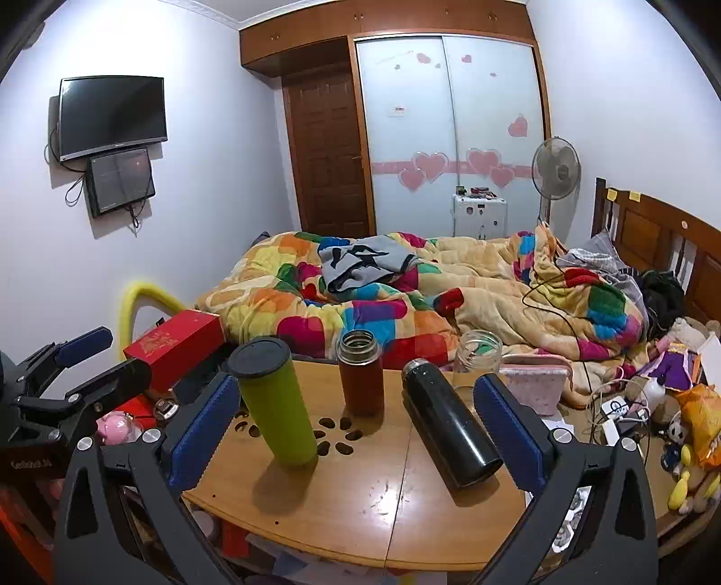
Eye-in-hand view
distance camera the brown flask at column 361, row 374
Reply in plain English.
The brown flask at column 361, row 374 has a depth from the camera of 36.0 cm.
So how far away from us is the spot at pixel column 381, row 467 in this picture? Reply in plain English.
In this image, the depth of the spot at pixel column 381, row 467 is roughly 31.5 cm.
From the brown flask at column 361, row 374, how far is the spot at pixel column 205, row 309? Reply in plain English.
The spot at pixel column 205, row 309 lies at a distance from the brown flask at column 361, row 374 of about 64.9 cm.
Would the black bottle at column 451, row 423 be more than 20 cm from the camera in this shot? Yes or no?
yes
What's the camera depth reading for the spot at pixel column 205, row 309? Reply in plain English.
The spot at pixel column 205, row 309 has a depth from the camera of 79.4 cm.
